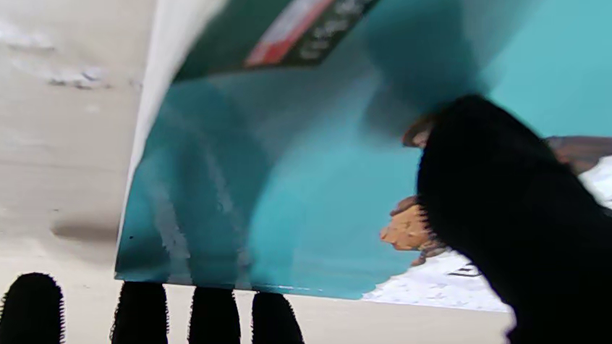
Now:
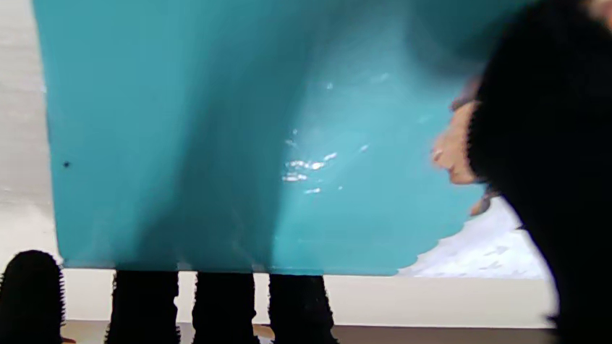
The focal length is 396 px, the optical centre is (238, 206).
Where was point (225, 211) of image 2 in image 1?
[233, 273]
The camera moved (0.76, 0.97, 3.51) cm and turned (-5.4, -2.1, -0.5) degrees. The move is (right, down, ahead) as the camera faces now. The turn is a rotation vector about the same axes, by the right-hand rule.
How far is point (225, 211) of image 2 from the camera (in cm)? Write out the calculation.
Match in image 1: (233, 273)
Lens distortion: small
Without the rotation = (233, 273) rotated by (5.4, 2.1, 0.5) degrees = (247, 235)
Shift in y = 235 - 211 = 24 px
Pixels from centre = 235 - 206 = 29 px
Depth = (focal length * move down - pixels from centre * move ahead) / shift = (396 * 0.97 - 29 * 3.51) / 24 = (384.12 - 101.79) / 24 = 282.33 / 24 = 11.8 cm
